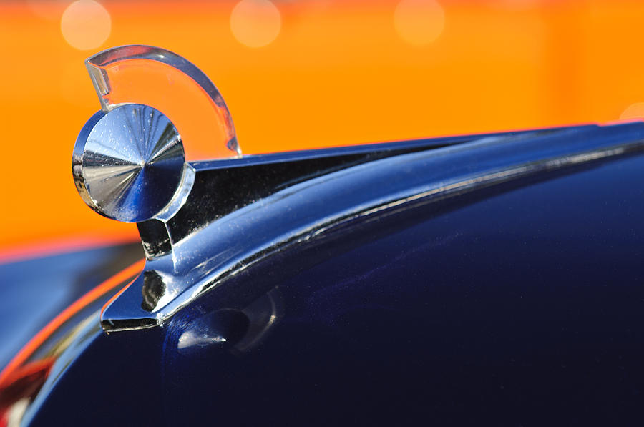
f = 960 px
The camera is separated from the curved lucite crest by 18 inches.
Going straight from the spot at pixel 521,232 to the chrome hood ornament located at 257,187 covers 5 inches.
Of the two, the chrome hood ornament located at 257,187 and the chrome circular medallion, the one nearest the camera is the chrome circular medallion.
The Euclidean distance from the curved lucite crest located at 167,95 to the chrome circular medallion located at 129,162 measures 2 inches.
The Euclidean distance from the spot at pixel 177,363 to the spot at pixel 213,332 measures 1 inch.
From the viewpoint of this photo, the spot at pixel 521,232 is 18 inches away.
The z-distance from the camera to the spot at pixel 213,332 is 16 inches.
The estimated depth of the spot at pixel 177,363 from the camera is 16 inches.
